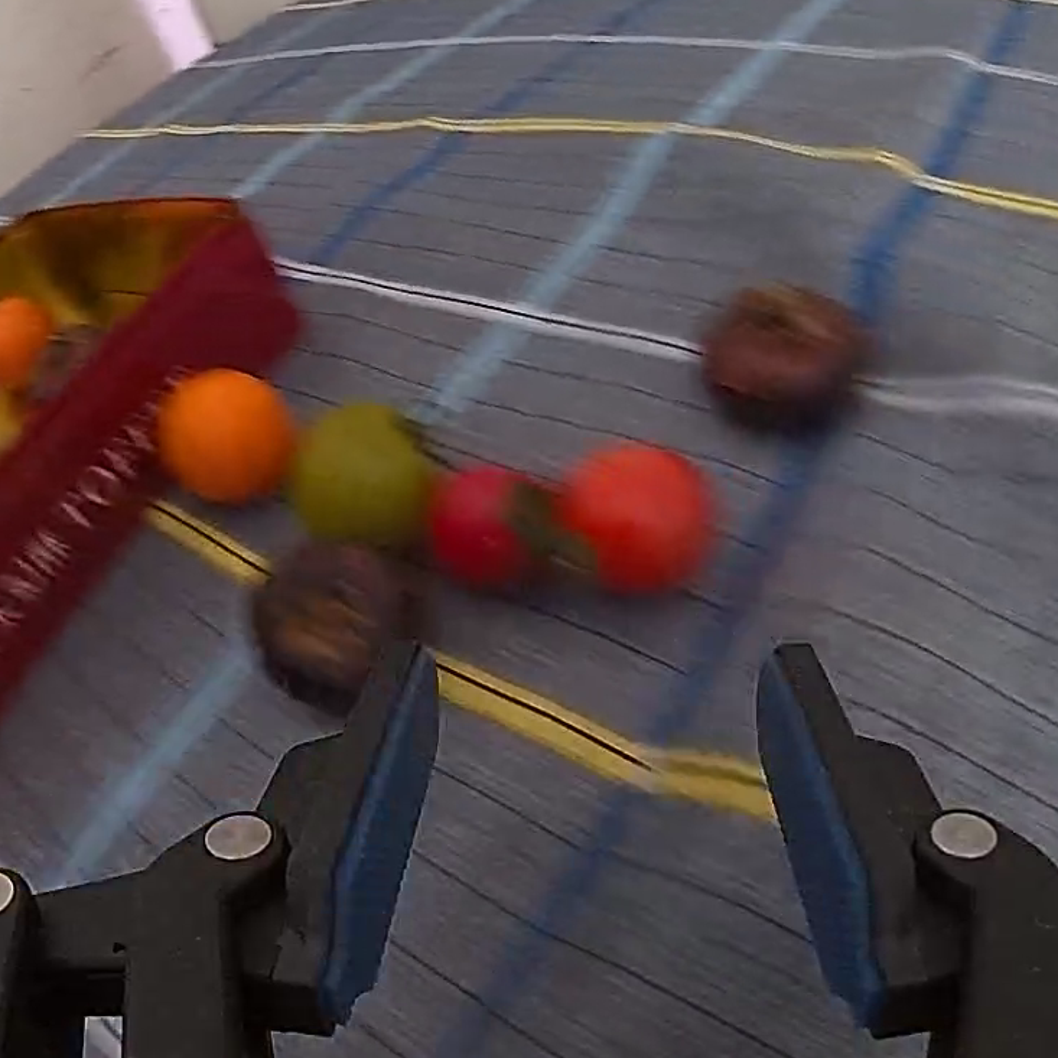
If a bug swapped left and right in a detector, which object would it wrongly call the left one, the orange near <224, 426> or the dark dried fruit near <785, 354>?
The dark dried fruit.
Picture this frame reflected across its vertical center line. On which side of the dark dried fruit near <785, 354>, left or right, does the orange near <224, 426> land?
Right.
